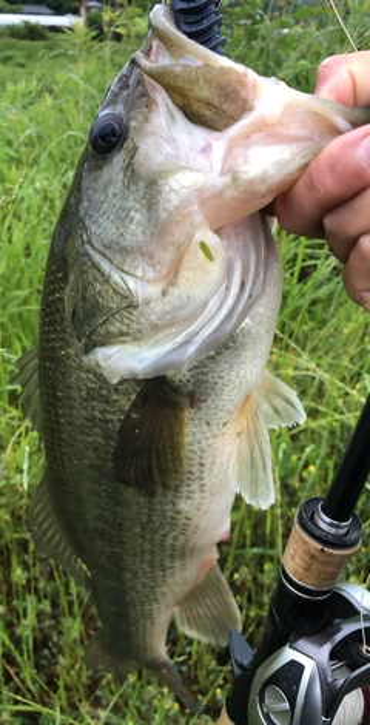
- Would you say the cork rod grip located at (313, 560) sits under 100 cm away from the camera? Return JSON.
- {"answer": true}
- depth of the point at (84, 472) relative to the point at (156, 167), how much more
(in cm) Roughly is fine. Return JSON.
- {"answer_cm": 10}
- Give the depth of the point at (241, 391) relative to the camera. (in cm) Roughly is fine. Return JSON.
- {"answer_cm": 47}
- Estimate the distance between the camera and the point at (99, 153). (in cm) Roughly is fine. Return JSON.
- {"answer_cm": 43}
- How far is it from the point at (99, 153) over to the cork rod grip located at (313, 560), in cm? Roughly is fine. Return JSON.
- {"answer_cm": 18}
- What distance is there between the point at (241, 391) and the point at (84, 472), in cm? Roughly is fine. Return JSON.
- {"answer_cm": 9}
